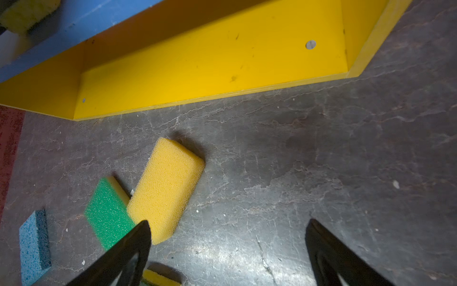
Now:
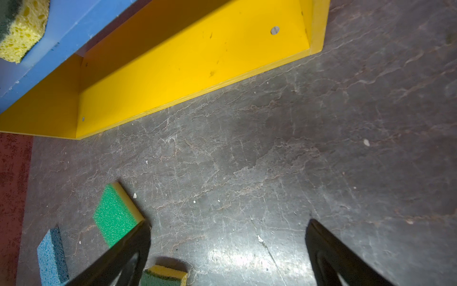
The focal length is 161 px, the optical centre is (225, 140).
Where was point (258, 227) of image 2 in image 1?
[265, 252]
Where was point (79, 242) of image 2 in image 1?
[66, 230]
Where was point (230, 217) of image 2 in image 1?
[235, 235]
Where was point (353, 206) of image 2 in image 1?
[373, 249]
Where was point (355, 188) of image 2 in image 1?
[377, 230]
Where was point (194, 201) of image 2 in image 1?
[197, 211]
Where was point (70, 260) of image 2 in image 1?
[54, 247]
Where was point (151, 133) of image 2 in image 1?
[157, 129]
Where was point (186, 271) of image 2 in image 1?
[179, 282]
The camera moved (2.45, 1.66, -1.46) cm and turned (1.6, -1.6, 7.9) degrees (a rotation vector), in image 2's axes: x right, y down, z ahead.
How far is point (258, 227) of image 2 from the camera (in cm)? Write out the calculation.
Match in image 1: (265, 252)
Lens distortion: small, but non-square pixels can throw off triangulation
Estimated depth ≈ 18.1 cm
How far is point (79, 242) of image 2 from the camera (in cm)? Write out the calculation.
Match in image 1: (66, 230)
Lens distortion: small, but non-square pixels can throw off triangulation
Estimated depth ≈ 33.5 cm
